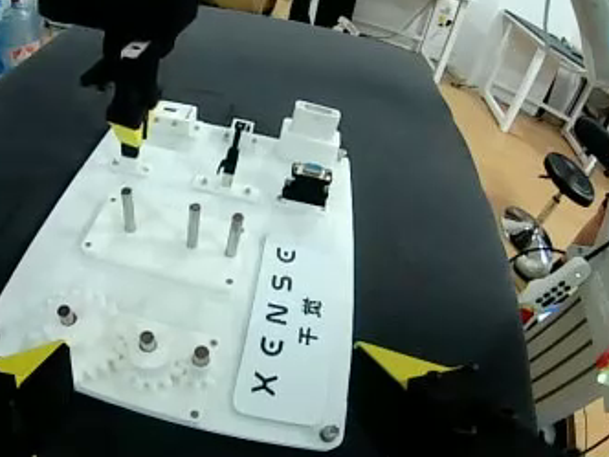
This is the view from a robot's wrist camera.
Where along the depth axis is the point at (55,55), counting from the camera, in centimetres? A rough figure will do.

Roughly 45 cm.

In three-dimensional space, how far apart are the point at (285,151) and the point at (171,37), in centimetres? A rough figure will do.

My estimate is 19 cm.

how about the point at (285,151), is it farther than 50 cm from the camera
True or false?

false

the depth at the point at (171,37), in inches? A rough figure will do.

8 in, roughly.

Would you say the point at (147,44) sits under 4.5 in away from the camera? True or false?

false

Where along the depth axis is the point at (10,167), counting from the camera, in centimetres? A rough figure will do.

29 cm or so.

